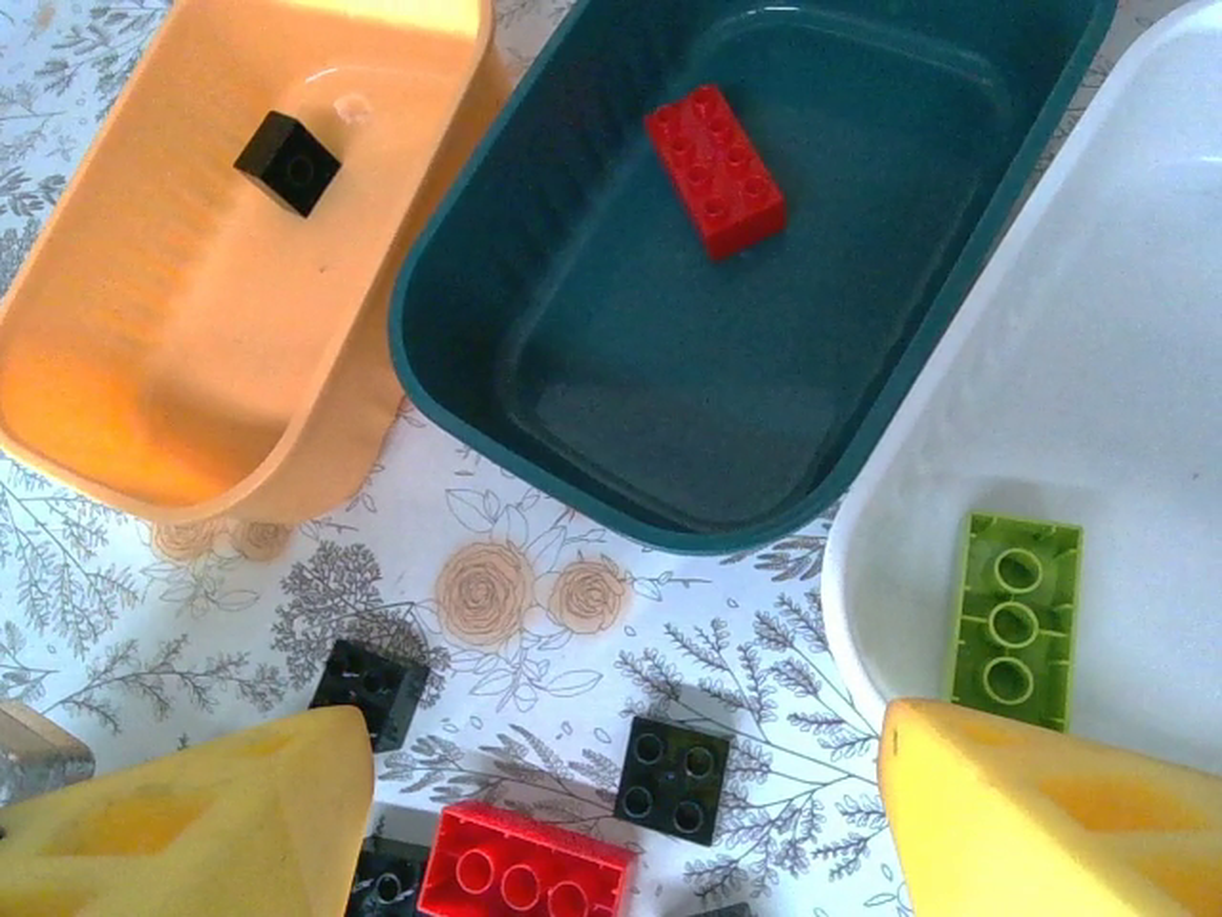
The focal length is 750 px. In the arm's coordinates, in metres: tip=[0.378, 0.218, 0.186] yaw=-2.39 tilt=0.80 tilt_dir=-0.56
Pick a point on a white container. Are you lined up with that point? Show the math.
White container: at (1146, 383)
Where the gripper would land if lowered vertically: (752, 722)
Offset right in the picture ≈ 0.137 m
Offset up in the picture ≈ 0.103 m
Picture right, in the arm's axes = (cos(yaw), sin(yaw)) = (cos(-2.39), sin(-2.39)) = (-0.731, -0.683)
Picture up, in the arm's axes = (-sin(yaw), cos(yaw)) = (0.683, -0.731)
Move = offset right × picture right + offset up × picture up = 0.137 × (-0.731, -0.683) + 0.103 × (0.683, -0.731) = (-0.030, -0.169) m
New position = tip + move = (0.378, 0.218) + (-0.030, -0.169) = (0.348, 0.049) m
Distance to move = √((-0.030)² + (-0.169)²) = 0.172 m
Lined up (within 0.02 m)? 0.172 ≥ 0.02, so no
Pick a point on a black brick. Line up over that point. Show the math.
Black brick: at (673, 776)
Where the gripper would land if lowered vertically: (752, 722)
Offset right in the picture ≈ -0.024 m
Offset up in the picture ≈ -0.015 m
Picture right, in the arm's axes = (cos(yaw), sin(yaw)) = (cos(-2.39), sin(-2.39)) = (-0.731, -0.683)
Picture up, in the arm's axes = (-sin(yaw), cos(yaw)) = (0.683, -0.731)
Move = offset right × picture right + offset up × picture up = -0.024 × (-0.731, -0.683) + (-0.015) × (0.683, -0.731) = (0.007, 0.027) m
New position = tip + move = (0.378, 0.218) + (0.007, 0.027) = (0.385, 0.245) m
Distance to move = √(0.007² + 0.027²) = 0.028 m
Already lined up (within 0.02 m)? 0.028 ≥ 0.02, so no
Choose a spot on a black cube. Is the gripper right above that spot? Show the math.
Black cube: at (289, 161)
Where the gripper would land if lowered vertically: (752, 722)
Offset right in the picture ≈ -0.184 m
Offset up in the picture ≈ 0.240 m
Picture right, in the arm's axes = (cos(yaw), sin(yaw)) = (cos(-2.39), sin(-2.39)) = (-0.731, -0.683)
Picture up, in the arm's axes = (-sin(yaw), cos(yaw)) = (0.683, -0.731)
Move = offset right × picture right + offset up × picture up = -0.184 × (-0.731, -0.683) + 0.240 × (0.683, -0.731) = (0.298, -0.050) m
New position = tip + move = (0.378, 0.218) + (0.298, -0.050) = (0.676, 0.168) m
Distance to move = √(0.298² + (-0.050)²) = 0.302 m
Lined up (within 0.02 m)? 0.302 ≥ 0.02, so no
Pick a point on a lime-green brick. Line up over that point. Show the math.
Lime-green brick: at (1011, 616)
Where the gripper would land if lowered vertically: (752, 722)
Offset right in the picture ≈ 0.080 m
Offset up in the picture ≈ 0.028 m
Picture right, in the arm's axes = (cos(yaw), sin(yaw)) = (cos(-2.39), sin(-2.39)) = (-0.731, -0.683)
Picture up, in the arm's axes = (-sin(yaw), cos(yaw)) = (0.683, -0.731)
Move = offset right × picture right + offset up × picture up = 0.080 × (-0.731, -0.683) + 0.028 × (0.683, -0.731) = (-0.039, -0.075) m
New position = tip + move = (0.378, 0.218) + (-0.039, -0.075) = (0.339, 0.143) m
Distance to move = √((-0.039)² + (-0.075)²) = 0.085 m
Already lined up (within 0.02 m)? 0.085 ≥ 0.02, so no
